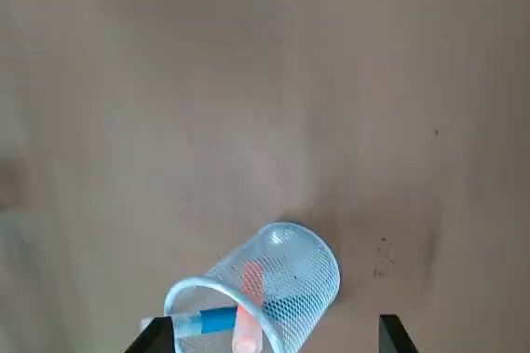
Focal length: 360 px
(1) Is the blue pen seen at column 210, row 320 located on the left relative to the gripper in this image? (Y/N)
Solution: Y.
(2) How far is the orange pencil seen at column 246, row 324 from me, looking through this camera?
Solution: 19.6 centimeters.
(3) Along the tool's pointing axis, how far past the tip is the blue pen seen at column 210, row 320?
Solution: 7.3 centimeters.
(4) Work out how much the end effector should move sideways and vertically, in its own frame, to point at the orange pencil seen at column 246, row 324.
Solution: 2.0 centimeters left, then 2.2 centimeters down.
